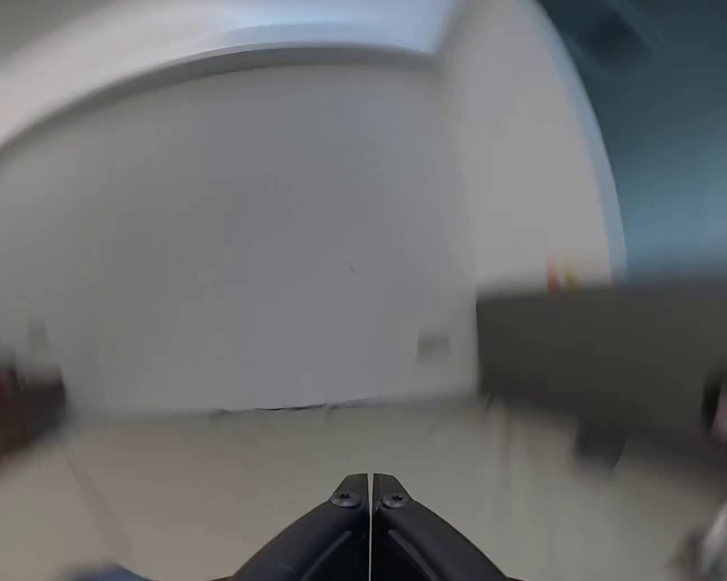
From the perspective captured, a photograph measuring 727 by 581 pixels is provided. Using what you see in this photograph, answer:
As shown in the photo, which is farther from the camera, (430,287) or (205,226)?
(430,287)

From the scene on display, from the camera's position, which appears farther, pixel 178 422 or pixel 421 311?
pixel 421 311

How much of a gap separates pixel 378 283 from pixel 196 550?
1.310 m

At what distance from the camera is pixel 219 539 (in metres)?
0.436

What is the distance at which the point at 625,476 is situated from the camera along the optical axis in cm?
55.1

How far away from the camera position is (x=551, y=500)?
1.759 ft

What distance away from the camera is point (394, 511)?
0.073 m

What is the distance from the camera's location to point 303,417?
1.234m

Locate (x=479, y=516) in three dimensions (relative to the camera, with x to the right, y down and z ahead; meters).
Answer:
(0.249, 0.469, 0.524)

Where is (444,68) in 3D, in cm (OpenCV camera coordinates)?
(49.5, -143.1, 169.1)

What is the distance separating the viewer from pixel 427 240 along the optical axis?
63.29 inches

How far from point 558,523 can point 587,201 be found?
99.3 cm

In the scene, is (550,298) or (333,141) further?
(333,141)

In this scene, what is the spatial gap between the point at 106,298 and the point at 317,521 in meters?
1.759

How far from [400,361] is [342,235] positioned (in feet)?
2.230

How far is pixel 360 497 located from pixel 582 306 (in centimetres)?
107.9

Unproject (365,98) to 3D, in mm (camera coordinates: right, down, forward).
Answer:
(6, -1097, 1615)

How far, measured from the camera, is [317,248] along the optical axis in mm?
1500

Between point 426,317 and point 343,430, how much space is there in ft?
2.381

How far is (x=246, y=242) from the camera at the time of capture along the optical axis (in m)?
1.437

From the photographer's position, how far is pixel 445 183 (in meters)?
1.651
